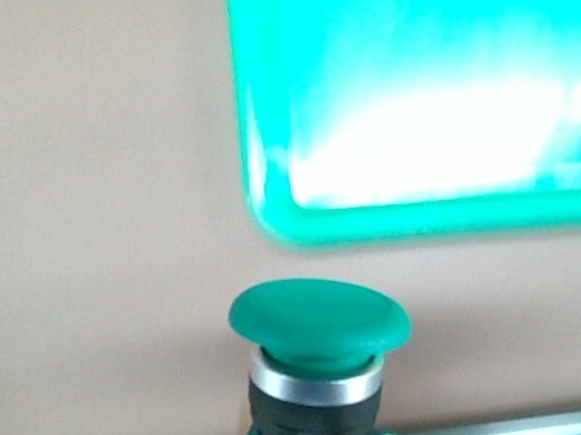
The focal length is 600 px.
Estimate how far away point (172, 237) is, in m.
0.317
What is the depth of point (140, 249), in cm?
31.9
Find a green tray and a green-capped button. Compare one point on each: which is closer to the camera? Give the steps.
Green tray: pixel (440, 80), depth ≈ 29.7 cm
Green-capped button: pixel (323, 328), depth ≈ 12.9 cm
Compare the depths: 12.9 < 29.7
Answer: green-capped button
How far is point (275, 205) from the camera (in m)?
0.293
